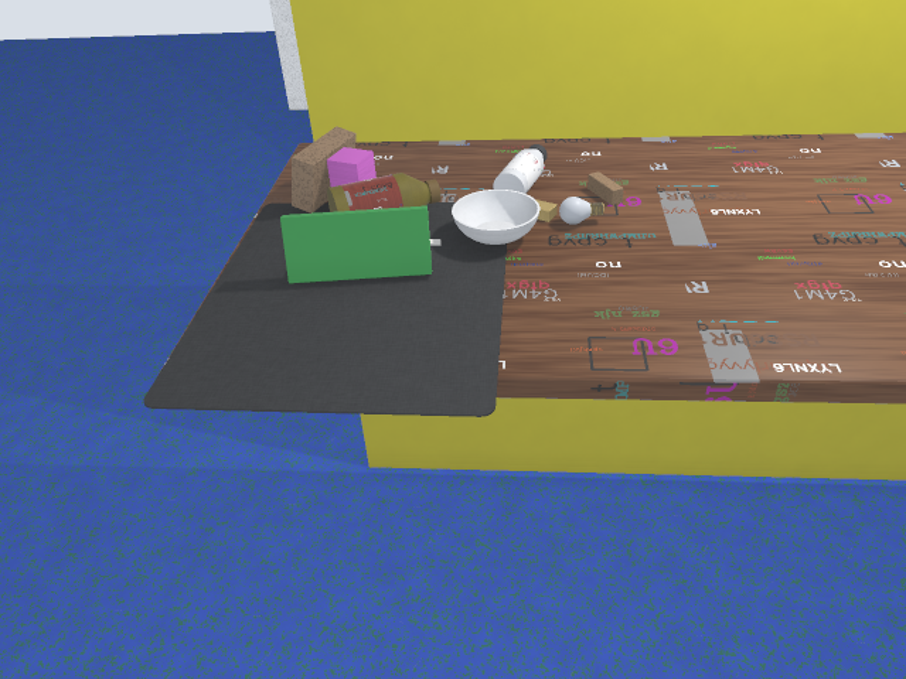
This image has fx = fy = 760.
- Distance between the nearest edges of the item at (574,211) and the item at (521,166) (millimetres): 61 mm
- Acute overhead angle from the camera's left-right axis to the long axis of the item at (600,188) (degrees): 65 deg
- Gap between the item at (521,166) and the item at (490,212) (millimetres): 35 mm
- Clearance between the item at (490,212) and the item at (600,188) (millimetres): 117 mm
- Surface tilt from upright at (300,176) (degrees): 0 deg
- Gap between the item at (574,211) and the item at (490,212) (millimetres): 35 mm
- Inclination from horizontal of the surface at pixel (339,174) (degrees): 90 deg
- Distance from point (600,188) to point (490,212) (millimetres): 160 mm
